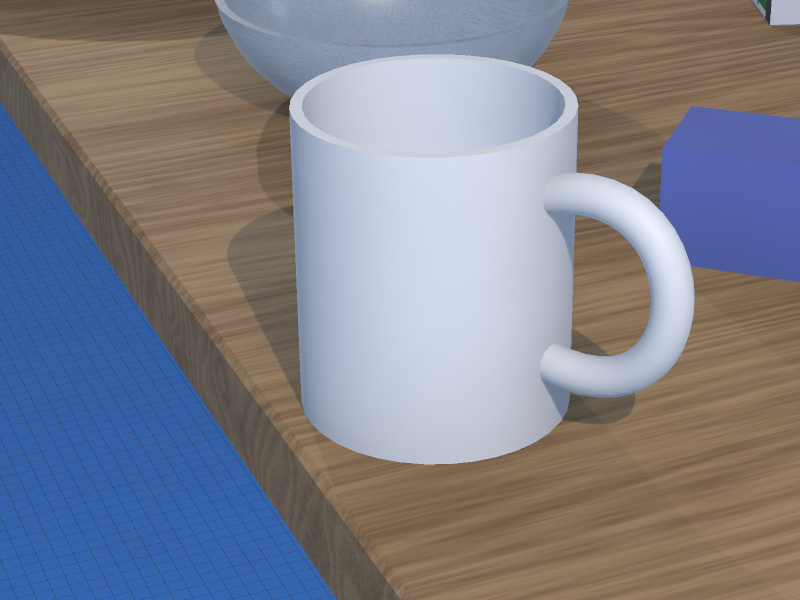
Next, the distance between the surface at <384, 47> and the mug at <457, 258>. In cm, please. 19.0
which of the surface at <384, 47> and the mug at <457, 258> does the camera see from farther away surface at <384, 47>
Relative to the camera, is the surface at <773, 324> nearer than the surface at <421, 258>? no
